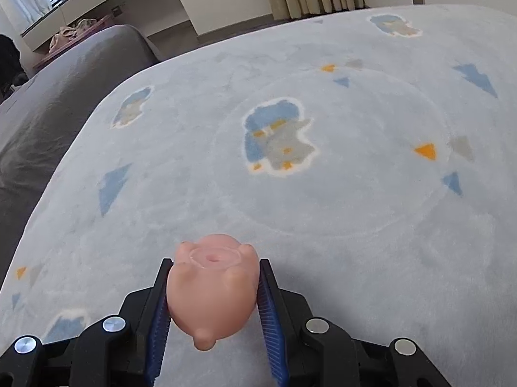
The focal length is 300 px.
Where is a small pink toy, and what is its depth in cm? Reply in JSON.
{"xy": [213, 287], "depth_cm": 9.0}
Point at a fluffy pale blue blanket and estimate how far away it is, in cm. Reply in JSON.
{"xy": [357, 211], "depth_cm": 14.8}
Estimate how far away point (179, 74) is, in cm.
35.8
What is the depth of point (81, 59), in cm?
71.2
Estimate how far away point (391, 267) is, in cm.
12.2
